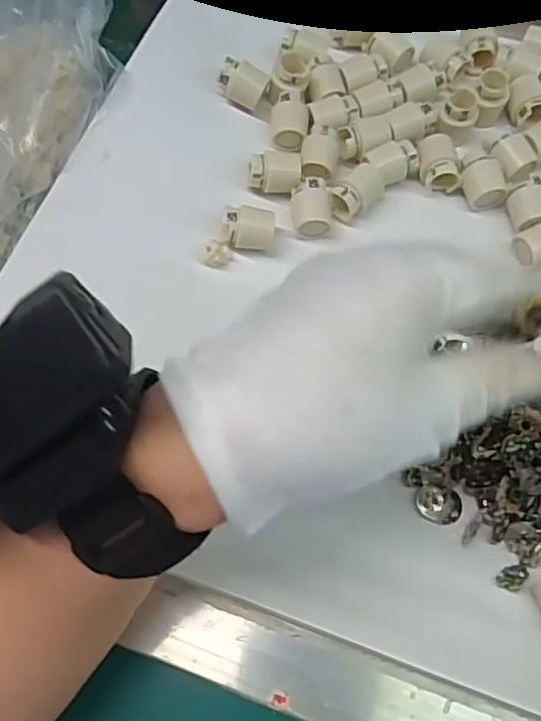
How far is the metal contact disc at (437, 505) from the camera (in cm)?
26.1
